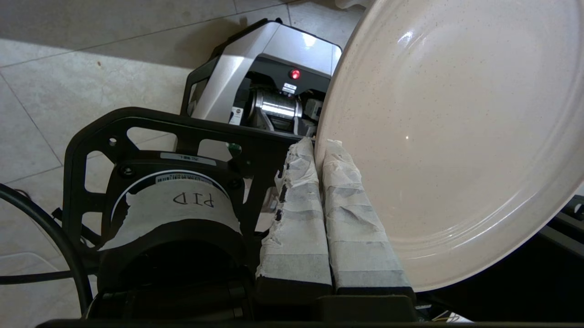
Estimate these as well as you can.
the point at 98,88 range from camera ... 0.95 m
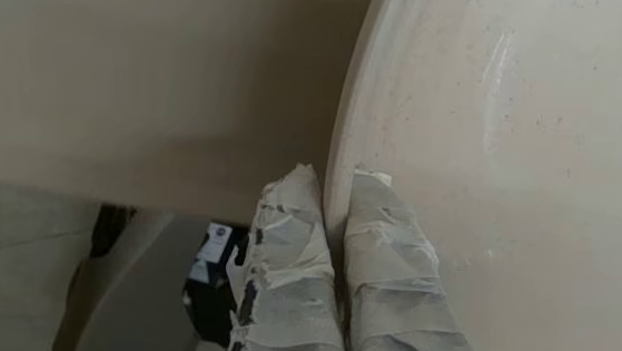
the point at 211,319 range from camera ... 1.10 m
